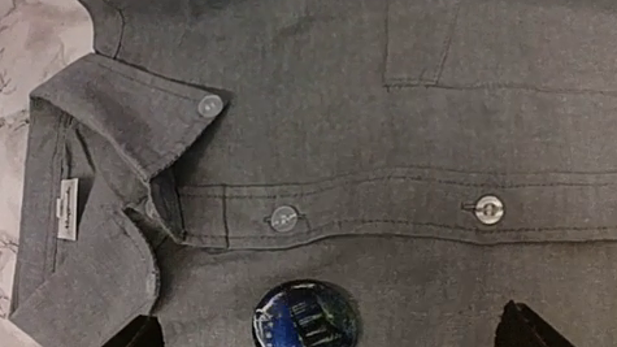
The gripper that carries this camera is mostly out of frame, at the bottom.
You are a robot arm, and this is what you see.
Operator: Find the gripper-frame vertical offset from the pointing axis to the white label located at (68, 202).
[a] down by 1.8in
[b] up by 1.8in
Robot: [a] down by 1.8in
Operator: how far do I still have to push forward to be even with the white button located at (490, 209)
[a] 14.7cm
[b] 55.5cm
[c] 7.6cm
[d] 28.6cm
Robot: [c] 7.6cm
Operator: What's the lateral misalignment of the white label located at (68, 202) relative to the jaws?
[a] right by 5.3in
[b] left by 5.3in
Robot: [b] left by 5.3in
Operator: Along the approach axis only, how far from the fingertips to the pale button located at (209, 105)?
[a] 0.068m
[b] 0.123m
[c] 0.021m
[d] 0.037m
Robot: [b] 0.123m
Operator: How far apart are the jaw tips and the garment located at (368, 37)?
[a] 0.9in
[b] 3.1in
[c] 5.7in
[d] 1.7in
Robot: [c] 5.7in
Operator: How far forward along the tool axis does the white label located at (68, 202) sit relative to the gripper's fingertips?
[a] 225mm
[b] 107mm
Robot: [b] 107mm
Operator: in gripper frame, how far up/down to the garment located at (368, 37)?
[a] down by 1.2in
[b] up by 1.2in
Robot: [b] up by 1.2in
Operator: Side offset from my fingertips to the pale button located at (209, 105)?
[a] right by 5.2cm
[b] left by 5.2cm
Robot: [b] left by 5.2cm
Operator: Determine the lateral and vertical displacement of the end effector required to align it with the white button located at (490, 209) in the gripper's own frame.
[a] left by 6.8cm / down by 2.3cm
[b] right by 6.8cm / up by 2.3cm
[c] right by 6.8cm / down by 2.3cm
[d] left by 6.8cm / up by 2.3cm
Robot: [c] right by 6.8cm / down by 2.3cm
